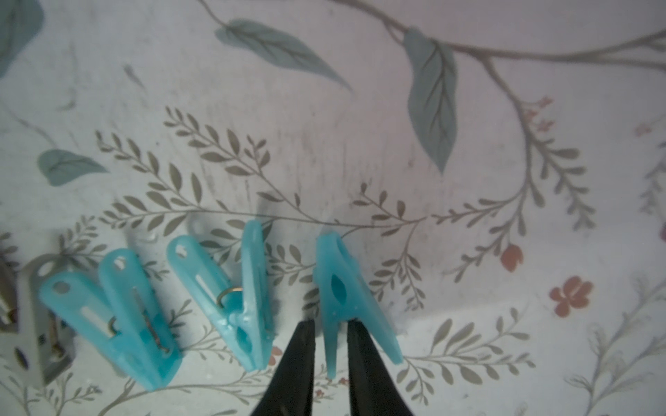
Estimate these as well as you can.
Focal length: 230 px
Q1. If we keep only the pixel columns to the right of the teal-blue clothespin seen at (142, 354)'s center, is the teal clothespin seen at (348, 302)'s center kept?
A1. yes

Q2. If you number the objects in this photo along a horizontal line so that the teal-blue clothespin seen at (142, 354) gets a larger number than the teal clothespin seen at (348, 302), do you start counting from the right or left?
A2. right

